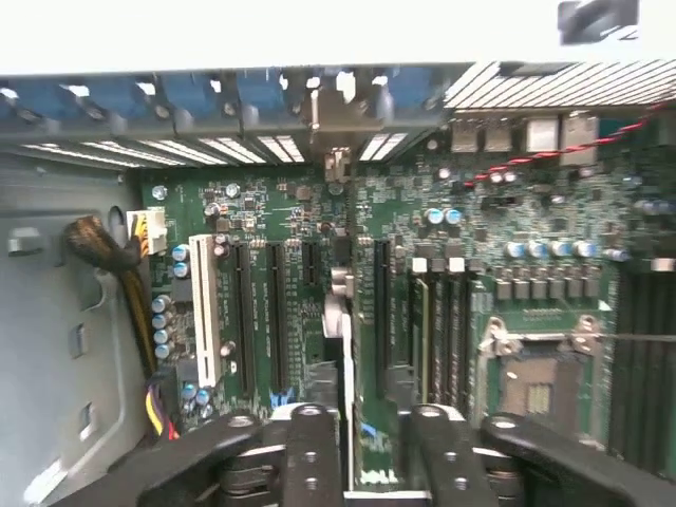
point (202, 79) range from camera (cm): 11.3
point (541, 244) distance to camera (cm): 23.7
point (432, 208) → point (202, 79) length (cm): 15.3
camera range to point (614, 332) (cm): 24.8
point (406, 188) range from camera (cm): 23.7
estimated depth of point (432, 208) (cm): 23.4
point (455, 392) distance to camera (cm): 24.9
